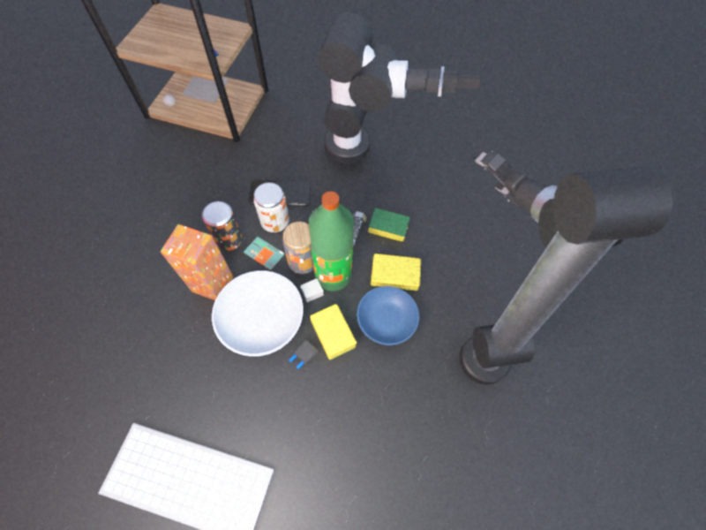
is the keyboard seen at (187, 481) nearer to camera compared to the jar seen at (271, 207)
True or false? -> True
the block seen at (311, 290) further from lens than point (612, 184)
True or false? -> True
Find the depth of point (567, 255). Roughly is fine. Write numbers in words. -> Fifty-four centimetres
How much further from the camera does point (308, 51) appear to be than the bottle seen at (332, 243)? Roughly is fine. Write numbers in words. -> Fifty-nine centimetres
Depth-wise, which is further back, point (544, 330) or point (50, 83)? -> Point (50, 83)
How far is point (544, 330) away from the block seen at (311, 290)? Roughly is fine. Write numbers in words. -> Fifty-five centimetres
